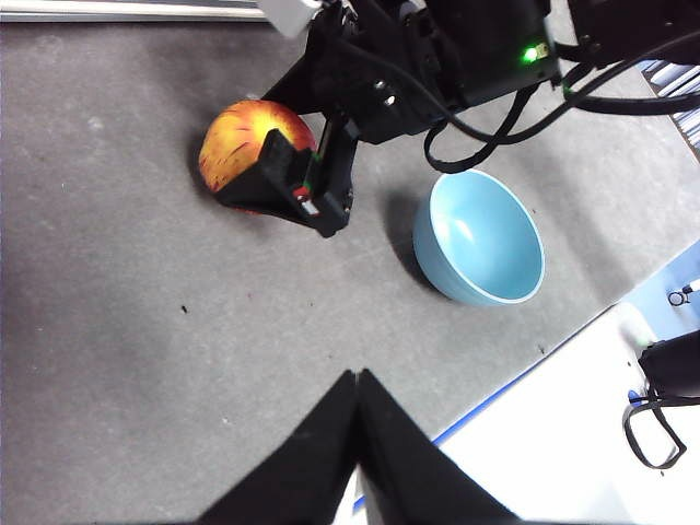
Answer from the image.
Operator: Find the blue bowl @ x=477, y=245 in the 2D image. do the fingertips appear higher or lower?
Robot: In the 2D image, the fingertips appear lower than the blue bowl @ x=477, y=245.
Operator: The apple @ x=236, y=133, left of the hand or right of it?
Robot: Pretty sure it's left.
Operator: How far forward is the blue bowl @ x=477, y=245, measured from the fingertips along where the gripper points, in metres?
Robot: 0.336 m from the fingertips.
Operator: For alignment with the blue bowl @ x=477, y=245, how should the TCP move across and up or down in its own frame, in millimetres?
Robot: Go 110 mm to the right and 76 mm down.
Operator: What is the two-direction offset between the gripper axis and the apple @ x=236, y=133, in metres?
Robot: To line the gripper up with the apple @ x=236, y=133 in its own frame, it should move 0.076 m to the left and 0.038 m up.
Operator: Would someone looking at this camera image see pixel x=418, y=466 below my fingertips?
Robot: Yes.
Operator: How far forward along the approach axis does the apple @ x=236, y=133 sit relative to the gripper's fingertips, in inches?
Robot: Looks like 8.3 in.
